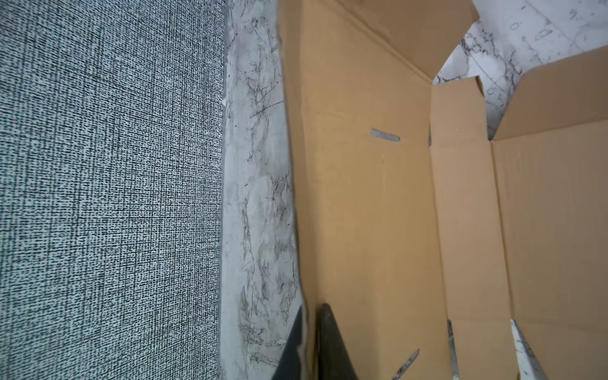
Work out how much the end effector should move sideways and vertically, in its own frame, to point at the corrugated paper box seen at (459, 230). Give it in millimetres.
right: 131; down: 23
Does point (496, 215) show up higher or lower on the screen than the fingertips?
higher
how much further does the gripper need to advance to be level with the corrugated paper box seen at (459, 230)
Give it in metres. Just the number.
0.092
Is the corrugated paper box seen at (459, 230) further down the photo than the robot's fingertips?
no
